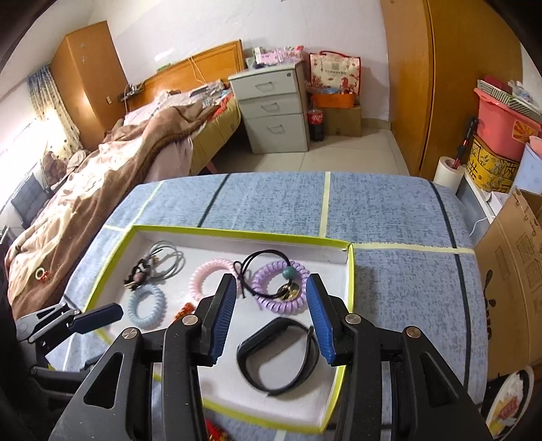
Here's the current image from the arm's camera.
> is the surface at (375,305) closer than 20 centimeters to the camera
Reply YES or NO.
YES.
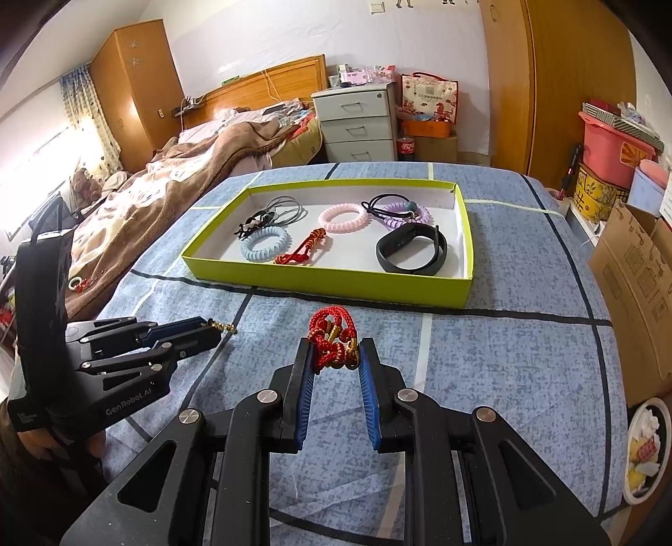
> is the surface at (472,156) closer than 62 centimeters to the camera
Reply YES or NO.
NO.
